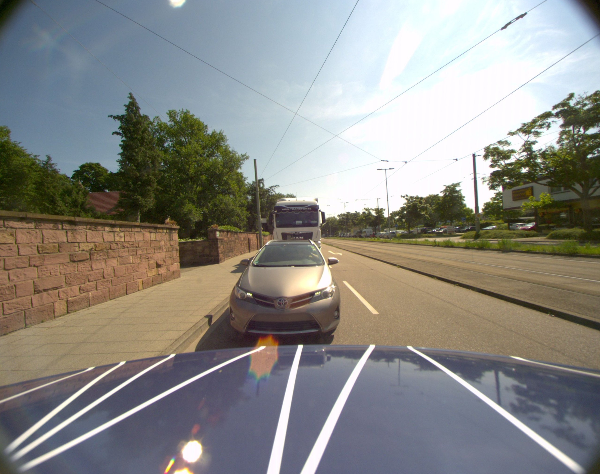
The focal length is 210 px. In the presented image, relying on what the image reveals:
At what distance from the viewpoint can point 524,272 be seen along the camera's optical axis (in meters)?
7.26

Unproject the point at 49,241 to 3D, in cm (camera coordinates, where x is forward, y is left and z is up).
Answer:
(400, 469, -9)

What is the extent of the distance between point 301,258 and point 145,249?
4.96 m

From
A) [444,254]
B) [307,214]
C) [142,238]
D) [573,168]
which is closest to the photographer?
[142,238]

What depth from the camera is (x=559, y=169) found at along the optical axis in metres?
16.2

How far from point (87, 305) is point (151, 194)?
38.5 ft

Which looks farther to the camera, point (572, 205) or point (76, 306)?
point (572, 205)

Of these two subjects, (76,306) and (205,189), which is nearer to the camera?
(76,306)

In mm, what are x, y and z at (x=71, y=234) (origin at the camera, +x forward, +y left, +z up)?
(4380, 4694, 52)

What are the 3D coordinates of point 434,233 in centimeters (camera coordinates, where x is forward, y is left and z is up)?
(4668, -2952, 76)

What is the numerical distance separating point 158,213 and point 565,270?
128ft

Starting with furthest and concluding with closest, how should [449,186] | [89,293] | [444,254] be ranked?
[449,186]
[444,254]
[89,293]

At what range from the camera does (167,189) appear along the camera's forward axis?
25.4m

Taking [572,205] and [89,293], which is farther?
[572,205]

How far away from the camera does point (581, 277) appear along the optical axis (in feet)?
20.1

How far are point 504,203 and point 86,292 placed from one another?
138 ft

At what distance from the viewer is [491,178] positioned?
62.1 feet

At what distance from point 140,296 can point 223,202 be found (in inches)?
995

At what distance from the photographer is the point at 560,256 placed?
29.7 feet

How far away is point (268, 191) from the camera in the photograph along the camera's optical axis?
3814 cm

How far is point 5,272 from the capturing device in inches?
133

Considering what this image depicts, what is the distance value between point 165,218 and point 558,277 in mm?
43168

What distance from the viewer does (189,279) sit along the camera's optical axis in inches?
334
